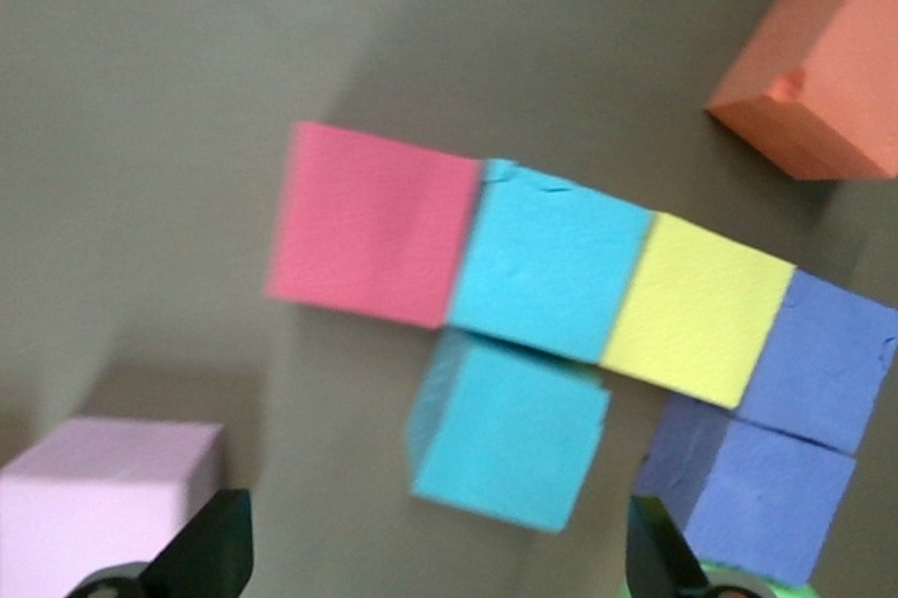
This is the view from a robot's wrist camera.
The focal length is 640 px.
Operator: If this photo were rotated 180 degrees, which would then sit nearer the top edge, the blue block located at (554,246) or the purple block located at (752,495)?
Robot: the purple block
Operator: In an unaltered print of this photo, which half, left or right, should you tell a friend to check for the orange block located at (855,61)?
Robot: right
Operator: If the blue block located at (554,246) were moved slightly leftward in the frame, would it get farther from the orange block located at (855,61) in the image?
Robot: yes
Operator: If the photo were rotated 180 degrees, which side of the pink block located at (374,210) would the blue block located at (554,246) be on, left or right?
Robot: left
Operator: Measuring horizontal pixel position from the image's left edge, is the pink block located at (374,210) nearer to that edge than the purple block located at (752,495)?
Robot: yes
